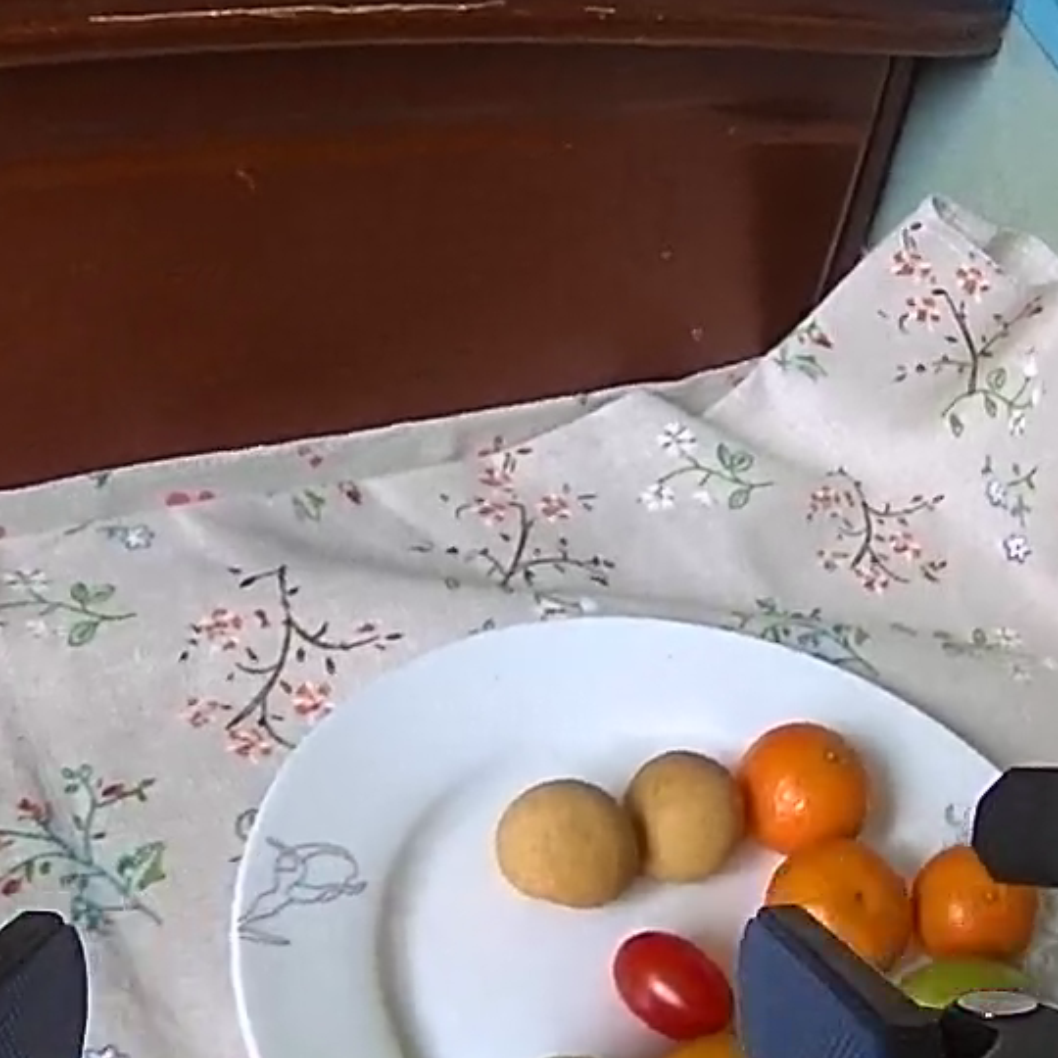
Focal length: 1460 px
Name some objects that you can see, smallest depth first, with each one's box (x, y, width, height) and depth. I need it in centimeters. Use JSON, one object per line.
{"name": "green fruit", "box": [897, 956, 132, 53], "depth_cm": 28.2}
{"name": "red tomato", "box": [613, 931, 122, 111], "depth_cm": 28.4}
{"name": "orange fruit", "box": [764, 841, 151, 127], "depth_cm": 29.8}
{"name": "orange fruit", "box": [913, 844, 125, 116], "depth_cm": 29.8}
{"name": "brown longan fruit", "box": [494, 780, 147, 129], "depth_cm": 30.2}
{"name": "brown longan fruit", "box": [623, 750, 123, 134], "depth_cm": 31.4}
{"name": "orange fruit", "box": [739, 723, 129, 131], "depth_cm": 32.2}

